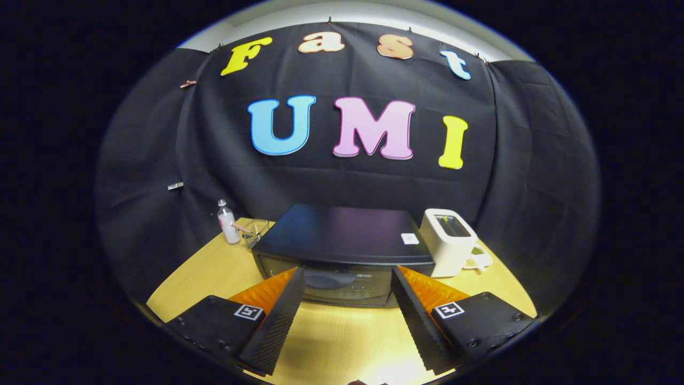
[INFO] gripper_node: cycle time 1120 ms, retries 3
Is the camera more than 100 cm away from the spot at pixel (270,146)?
Nope
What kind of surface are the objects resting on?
A light wooden table
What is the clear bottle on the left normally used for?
It is normally used for holding a liquid.
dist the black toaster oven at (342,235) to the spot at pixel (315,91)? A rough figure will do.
76 cm
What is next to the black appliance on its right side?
A white box-shaped object with a dark panel is to the right of the black appliance.
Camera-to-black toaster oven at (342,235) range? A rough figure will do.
31 cm
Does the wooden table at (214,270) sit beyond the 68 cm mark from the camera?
Nope
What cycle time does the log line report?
The log line reports a cycle time of 1120 ms.
